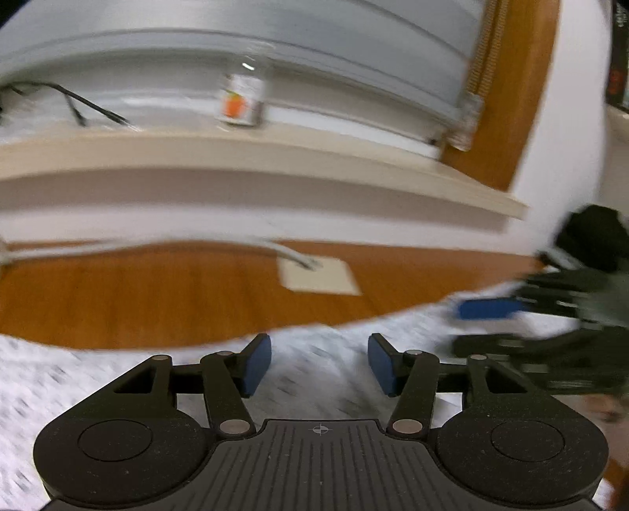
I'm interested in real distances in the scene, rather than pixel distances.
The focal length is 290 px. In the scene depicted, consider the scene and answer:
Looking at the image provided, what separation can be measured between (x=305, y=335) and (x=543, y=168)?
52.3 centimetres

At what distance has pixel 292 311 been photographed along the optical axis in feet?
0.732

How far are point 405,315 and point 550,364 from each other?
12.9 cm

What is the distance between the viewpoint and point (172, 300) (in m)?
0.196

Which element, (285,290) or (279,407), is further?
(285,290)

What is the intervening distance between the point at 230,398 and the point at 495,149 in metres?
0.430

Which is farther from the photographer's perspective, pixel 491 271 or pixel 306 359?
pixel 491 271

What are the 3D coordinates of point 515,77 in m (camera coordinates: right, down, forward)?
(0.274, -0.261, 0.278)

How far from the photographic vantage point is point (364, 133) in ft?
1.215

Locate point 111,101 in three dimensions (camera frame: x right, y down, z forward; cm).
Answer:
(-22.5, -17.2, 21.3)

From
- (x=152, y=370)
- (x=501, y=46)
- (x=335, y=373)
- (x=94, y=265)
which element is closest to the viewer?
(x=152, y=370)

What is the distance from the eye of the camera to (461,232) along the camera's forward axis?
408mm

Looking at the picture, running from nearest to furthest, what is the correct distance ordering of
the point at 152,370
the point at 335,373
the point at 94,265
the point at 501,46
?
the point at 152,370 < the point at 335,373 < the point at 94,265 < the point at 501,46

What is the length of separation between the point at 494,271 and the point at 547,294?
0.820 feet

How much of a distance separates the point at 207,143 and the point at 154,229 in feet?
0.368

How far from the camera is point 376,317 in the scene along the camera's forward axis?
0.791 feet

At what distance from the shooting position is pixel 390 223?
35.0 centimetres

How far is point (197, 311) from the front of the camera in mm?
195

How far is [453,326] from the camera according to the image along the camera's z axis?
0.746 feet

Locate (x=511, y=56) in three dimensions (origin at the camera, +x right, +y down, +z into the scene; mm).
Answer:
(273, -297, 268)

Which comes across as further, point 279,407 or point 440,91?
point 440,91

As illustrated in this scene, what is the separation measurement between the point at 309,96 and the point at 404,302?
260 mm

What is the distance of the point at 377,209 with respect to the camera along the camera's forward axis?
0.333 metres
